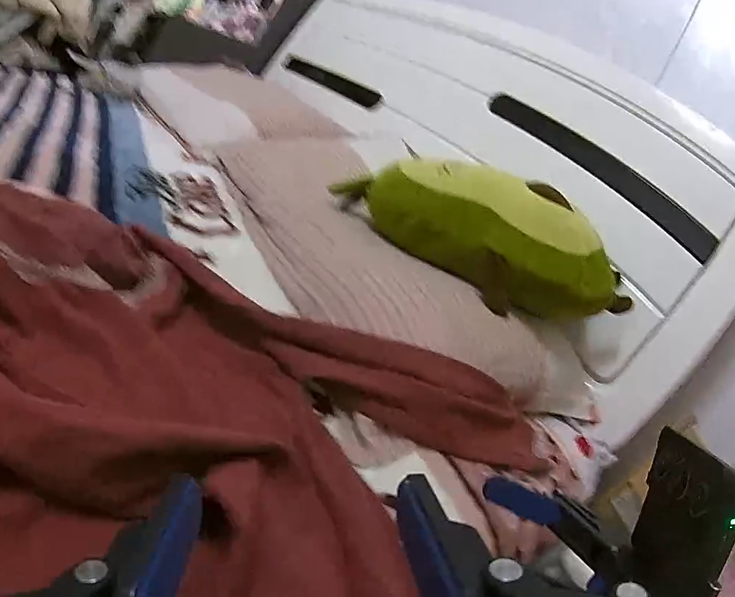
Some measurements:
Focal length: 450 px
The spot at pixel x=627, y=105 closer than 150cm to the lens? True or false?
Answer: true
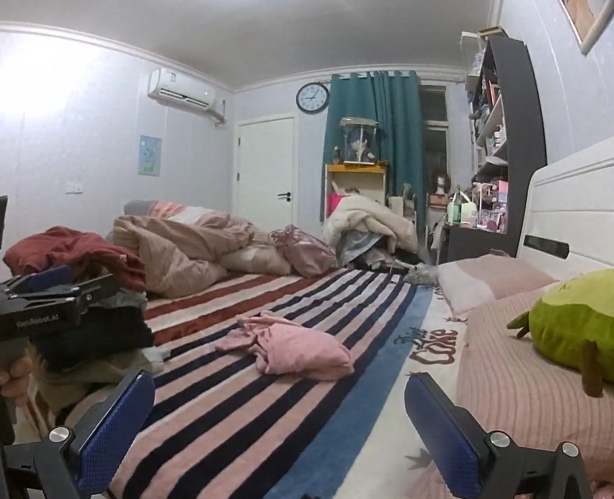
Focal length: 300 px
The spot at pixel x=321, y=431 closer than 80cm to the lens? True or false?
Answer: true
